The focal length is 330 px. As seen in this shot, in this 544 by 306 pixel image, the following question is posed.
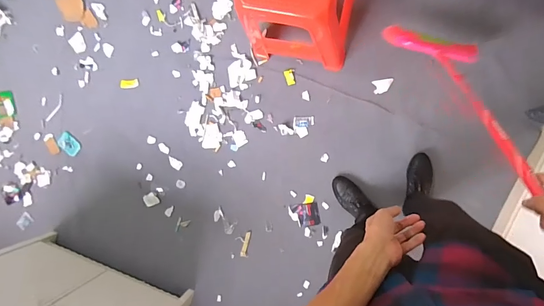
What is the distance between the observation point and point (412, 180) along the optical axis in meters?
1.25

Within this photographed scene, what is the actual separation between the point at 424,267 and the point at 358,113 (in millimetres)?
923

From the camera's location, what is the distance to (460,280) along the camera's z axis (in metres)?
0.46

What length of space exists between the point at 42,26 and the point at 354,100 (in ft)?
4.53

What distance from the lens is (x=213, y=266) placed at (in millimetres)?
1513

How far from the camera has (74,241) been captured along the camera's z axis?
1632 mm

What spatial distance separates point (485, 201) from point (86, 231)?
173.4 centimetres

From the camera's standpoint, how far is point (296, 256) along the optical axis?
1440mm

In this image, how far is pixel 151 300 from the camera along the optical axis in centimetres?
146.1

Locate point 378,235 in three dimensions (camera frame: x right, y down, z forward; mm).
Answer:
(172, 132, 520)

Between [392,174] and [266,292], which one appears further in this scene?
[266,292]

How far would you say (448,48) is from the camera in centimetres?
111.0

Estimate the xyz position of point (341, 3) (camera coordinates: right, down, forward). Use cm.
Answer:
(23.5, -49.7, 110.2)

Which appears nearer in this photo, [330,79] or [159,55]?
[330,79]

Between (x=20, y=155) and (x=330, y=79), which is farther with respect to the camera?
(x=20, y=155)

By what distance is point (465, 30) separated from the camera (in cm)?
123.3

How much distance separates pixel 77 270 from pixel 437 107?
163.7 cm

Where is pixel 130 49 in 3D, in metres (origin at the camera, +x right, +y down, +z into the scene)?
(-0.609, -0.446, 1.501)

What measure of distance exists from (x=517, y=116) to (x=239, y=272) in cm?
130.8

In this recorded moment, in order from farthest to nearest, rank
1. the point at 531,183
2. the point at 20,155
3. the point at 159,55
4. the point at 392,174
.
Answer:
the point at 20,155
the point at 159,55
the point at 392,174
the point at 531,183

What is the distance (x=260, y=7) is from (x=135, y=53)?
796 mm

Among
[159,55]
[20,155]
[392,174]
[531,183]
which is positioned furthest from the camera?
[20,155]

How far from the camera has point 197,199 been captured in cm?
151.4
